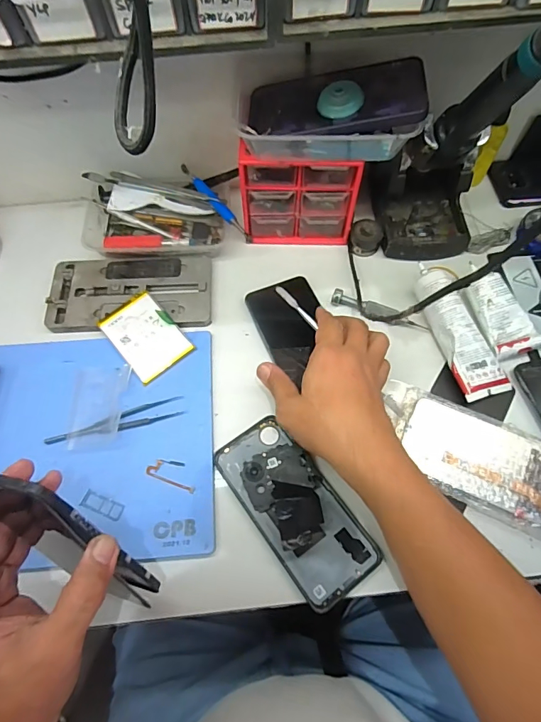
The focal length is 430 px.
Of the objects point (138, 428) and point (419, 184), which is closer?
point (138, 428)

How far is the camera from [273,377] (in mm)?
398

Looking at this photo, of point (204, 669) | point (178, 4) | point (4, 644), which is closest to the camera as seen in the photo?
point (4, 644)

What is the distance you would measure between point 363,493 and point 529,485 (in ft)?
0.573

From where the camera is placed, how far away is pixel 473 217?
21.34 inches

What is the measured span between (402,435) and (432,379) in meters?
0.077

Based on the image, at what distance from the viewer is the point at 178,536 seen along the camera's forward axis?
14.77 inches

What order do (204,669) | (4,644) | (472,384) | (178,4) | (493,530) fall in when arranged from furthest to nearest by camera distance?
(204,669)
(472,384)
(493,530)
(178,4)
(4,644)

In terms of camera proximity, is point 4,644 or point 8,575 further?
point 8,575

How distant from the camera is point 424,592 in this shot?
0.316 metres

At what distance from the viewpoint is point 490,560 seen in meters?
0.296

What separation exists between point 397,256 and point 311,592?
0.363 meters

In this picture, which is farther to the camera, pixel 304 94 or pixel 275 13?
pixel 304 94

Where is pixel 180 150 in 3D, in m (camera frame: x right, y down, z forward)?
(-0.105, -0.247, 0.505)

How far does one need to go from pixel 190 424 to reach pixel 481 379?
0.289 m

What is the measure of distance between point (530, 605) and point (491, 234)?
40.5cm

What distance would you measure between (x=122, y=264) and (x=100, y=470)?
234mm

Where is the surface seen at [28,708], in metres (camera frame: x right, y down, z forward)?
(-0.131, 0.188, 0.233)

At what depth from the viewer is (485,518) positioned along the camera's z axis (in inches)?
15.23

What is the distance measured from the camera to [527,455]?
0.391 m

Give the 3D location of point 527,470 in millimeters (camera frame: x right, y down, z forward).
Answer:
(230, 98, 385)

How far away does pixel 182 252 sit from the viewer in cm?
49.7

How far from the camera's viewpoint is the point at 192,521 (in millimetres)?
380
